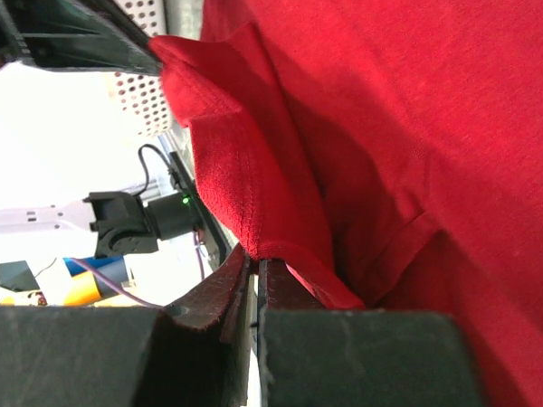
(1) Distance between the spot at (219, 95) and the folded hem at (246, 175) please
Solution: about 0.07 m
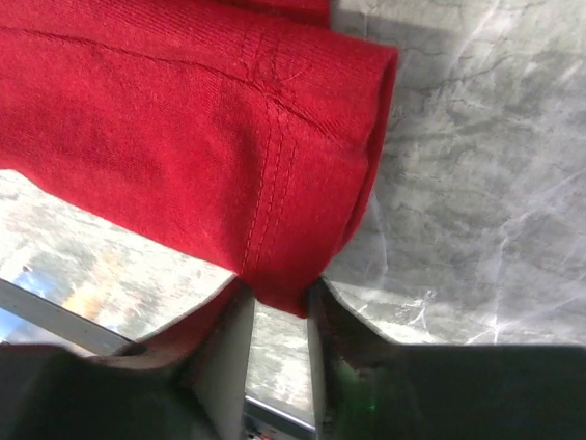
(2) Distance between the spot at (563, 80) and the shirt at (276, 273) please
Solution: about 0.09 m
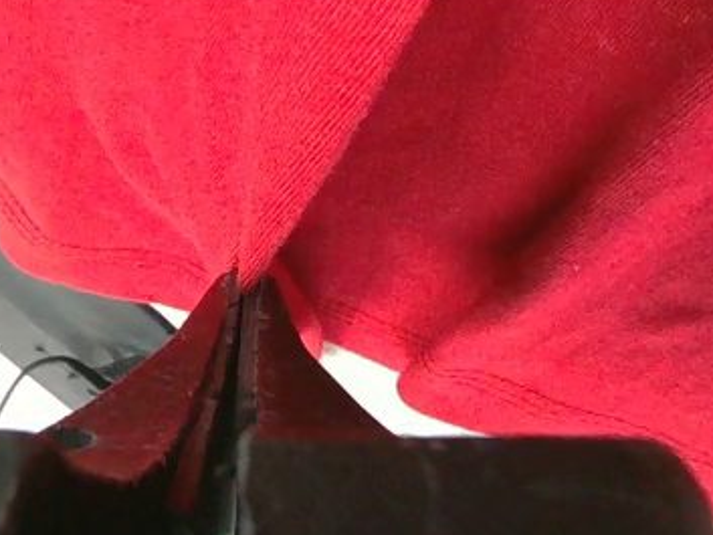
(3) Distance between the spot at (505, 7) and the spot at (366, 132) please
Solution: about 0.04 m
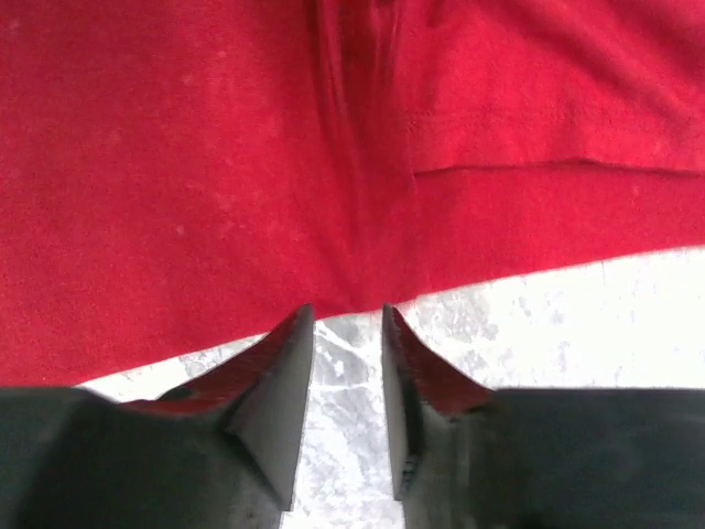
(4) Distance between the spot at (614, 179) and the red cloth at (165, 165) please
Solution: about 0.21 m
